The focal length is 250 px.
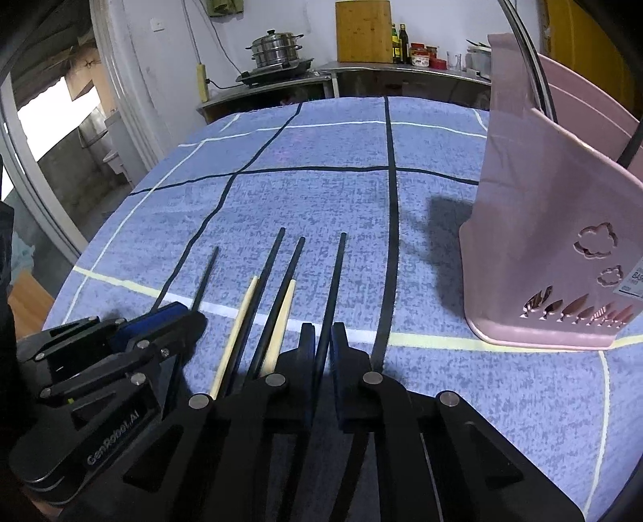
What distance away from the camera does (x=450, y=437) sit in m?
0.049

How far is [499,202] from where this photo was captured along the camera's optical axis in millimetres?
91

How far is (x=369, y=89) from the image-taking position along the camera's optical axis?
1.080 meters

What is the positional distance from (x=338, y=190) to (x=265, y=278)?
3.93 inches

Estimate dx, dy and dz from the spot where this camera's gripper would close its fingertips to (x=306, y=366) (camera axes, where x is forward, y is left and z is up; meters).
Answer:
(-0.043, 0.006, 0.001)

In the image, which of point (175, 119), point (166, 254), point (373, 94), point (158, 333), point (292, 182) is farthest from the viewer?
point (373, 94)

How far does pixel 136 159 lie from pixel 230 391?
189.0 centimetres

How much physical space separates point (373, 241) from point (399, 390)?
107 mm

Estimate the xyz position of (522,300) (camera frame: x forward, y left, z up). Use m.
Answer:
(0.083, -0.091, -0.013)

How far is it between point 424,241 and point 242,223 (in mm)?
141

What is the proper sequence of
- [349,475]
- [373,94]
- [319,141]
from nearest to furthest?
[349,475] < [319,141] < [373,94]

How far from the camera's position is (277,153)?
27.2 cm

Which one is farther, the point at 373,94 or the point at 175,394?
the point at 373,94

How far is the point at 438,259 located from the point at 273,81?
122.1 cm

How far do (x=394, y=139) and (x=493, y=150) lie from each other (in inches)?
7.32

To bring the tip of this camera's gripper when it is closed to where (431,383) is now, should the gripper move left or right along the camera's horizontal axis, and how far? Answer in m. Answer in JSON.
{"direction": "right", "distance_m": 0.052}

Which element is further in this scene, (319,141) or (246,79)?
(246,79)

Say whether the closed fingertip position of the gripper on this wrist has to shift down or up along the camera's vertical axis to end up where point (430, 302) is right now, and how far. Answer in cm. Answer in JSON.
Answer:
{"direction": "up", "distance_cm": 1.9}

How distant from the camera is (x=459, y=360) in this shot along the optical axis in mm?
103

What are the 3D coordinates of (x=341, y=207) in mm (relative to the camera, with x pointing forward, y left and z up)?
(188, -17, 49)

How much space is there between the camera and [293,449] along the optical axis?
0.092m

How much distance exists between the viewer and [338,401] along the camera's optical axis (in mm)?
72

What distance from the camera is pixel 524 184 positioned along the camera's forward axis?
0.063 metres

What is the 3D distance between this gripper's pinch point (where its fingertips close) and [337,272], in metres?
0.042

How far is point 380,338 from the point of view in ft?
0.393

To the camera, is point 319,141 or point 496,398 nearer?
point 496,398

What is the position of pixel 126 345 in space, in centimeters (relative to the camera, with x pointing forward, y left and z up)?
(10.4, 11.0, -4.2)
